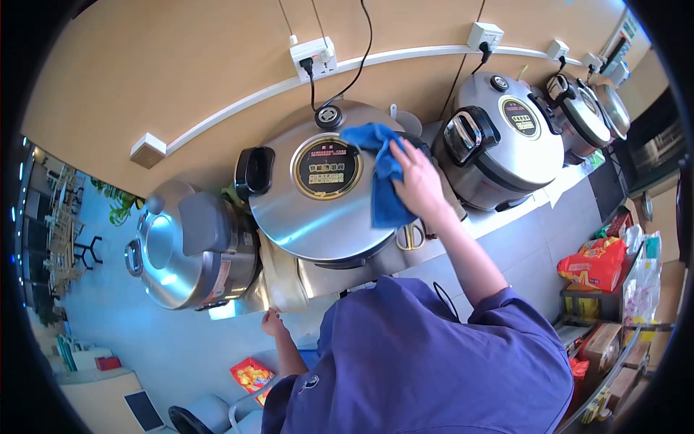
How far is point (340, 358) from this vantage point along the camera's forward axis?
250 mm

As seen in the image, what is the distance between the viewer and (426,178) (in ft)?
1.264

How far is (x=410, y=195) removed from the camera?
1.290 feet

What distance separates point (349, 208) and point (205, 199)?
1.471 feet

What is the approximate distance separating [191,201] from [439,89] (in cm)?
83.7

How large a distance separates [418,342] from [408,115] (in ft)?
2.218

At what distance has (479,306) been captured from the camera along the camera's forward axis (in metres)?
0.349

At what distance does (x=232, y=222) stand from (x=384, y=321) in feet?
1.511

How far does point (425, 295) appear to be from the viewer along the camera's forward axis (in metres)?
0.441

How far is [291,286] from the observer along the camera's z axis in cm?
71.2

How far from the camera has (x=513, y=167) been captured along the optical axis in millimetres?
522

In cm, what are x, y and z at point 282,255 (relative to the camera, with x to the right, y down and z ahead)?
(-24.3, 15.2, 72.3)

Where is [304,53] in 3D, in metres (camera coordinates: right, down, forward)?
(-0.097, -0.311, 0.353)

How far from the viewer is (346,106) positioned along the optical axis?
543 millimetres

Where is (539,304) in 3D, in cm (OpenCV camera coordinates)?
(152.7, 76.6, 122.1)

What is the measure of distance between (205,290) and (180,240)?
147mm

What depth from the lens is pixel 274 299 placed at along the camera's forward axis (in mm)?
694
